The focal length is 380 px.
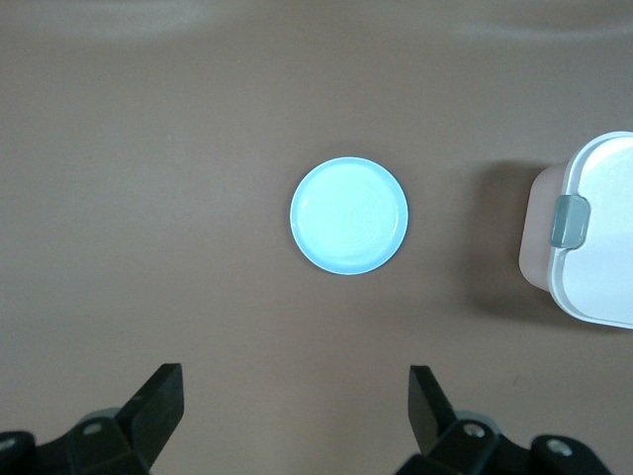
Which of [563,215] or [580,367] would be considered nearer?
[563,215]

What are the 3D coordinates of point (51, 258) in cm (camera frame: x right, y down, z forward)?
(-45.1, 2.9, 63.9)

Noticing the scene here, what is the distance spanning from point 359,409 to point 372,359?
3.48 inches

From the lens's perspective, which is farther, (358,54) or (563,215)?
(358,54)

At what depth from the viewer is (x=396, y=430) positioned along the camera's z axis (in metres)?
0.645

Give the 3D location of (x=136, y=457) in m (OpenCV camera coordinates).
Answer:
(-0.042, 0.049, 0.087)

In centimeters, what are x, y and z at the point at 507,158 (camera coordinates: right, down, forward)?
(30.3, -13.4, 61.4)

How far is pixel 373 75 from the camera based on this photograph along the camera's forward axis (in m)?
0.610

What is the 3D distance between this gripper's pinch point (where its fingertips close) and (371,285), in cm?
47.7

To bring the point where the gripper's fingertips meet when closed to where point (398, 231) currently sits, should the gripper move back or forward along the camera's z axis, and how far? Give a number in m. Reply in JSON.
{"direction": "forward", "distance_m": 0.447}

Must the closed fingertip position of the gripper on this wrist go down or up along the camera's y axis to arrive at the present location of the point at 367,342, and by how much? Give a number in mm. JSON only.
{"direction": "down", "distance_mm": 106}

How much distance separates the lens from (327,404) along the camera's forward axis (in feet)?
2.116

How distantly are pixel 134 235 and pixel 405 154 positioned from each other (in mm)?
465

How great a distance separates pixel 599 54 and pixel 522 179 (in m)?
0.226

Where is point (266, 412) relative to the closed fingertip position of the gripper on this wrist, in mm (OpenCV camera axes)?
(-80, 227, 484)

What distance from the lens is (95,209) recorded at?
63.3 centimetres

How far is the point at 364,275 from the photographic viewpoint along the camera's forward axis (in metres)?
0.630

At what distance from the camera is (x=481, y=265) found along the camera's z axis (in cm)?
62.5

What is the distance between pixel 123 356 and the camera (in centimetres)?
64.8

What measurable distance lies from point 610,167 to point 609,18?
309mm

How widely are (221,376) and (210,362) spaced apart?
0.030 m

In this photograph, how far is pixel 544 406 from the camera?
0.637 metres

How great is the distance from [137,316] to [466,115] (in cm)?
63.3

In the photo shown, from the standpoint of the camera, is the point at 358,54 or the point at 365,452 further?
the point at 365,452

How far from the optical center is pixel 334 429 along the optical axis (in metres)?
0.647
